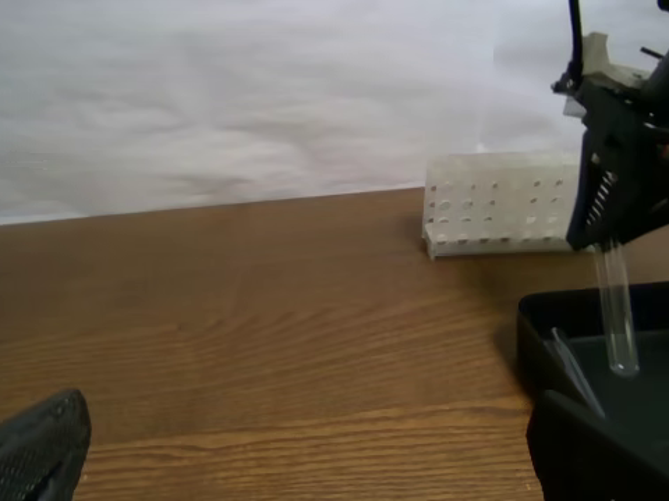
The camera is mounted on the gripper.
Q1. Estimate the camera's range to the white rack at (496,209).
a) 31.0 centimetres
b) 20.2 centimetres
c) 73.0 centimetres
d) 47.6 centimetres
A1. d

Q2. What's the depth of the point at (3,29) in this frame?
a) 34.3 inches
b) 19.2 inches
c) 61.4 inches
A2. b

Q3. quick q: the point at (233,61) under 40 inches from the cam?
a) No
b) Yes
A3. b

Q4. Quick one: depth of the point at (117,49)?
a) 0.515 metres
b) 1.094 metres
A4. a

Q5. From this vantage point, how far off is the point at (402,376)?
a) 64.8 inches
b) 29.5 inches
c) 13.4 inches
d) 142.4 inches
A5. c

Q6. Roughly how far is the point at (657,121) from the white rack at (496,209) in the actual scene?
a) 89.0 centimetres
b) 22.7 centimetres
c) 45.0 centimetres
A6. b

